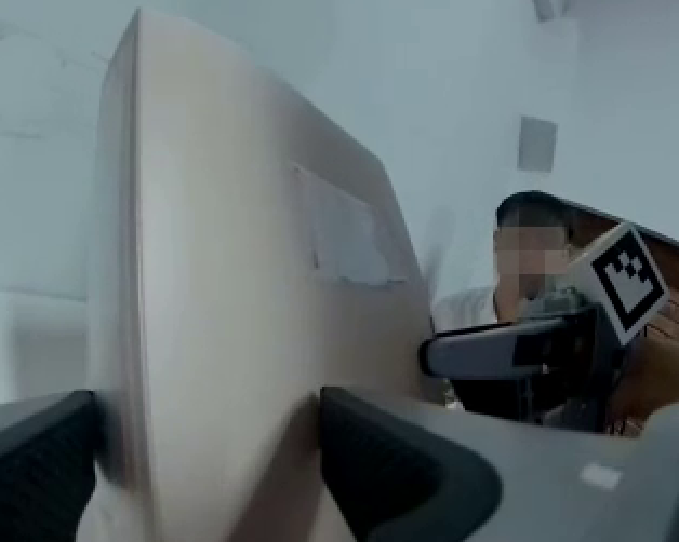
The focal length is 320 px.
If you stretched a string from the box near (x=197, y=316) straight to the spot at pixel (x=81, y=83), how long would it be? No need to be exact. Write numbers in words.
Thirty-five centimetres.
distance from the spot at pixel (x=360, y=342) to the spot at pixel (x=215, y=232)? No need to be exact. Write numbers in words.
Seven centimetres.
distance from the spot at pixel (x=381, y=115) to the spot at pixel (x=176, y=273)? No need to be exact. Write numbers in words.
Sixty-three centimetres.
